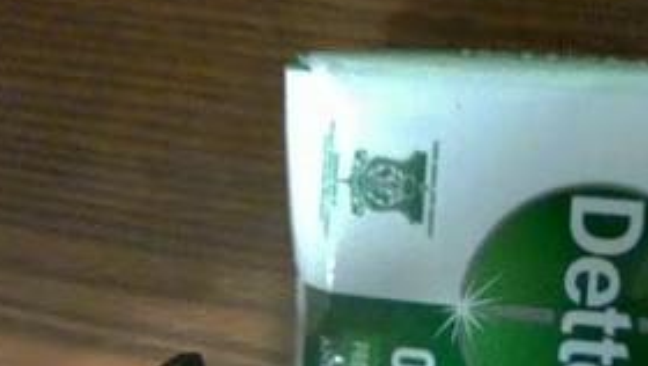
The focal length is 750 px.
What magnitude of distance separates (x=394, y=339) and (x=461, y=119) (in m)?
0.025

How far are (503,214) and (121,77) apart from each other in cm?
6.5

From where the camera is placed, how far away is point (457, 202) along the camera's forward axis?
3.02 inches

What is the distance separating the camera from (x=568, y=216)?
2.90 inches

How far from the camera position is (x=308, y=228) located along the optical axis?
83 millimetres

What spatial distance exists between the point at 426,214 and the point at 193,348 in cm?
5.9

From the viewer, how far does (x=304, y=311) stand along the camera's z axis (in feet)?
0.283

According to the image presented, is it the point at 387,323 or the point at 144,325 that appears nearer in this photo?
the point at 387,323

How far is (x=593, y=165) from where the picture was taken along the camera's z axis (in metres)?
0.072

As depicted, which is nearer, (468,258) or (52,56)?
(468,258)

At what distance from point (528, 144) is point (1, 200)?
0.087m

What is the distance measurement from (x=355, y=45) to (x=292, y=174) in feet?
0.098

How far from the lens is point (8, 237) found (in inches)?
5.02

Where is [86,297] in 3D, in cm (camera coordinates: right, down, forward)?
(-3.6, 1.7, 12.6)

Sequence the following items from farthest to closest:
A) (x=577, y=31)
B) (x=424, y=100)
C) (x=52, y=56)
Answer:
(x=52, y=56) > (x=577, y=31) > (x=424, y=100)

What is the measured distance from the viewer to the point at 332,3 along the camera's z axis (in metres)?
0.105

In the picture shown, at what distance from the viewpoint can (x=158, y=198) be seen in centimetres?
11.9

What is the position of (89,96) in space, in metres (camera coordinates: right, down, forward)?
(-0.034, -0.013, 0.118)

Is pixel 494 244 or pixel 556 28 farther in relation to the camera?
pixel 556 28

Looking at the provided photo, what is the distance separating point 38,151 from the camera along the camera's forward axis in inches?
4.83

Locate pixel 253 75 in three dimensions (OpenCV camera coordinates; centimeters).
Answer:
(-1.0, -1.6, 11.1)

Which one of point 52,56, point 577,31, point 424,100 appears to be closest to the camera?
point 424,100

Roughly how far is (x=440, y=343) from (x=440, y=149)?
2.1 centimetres
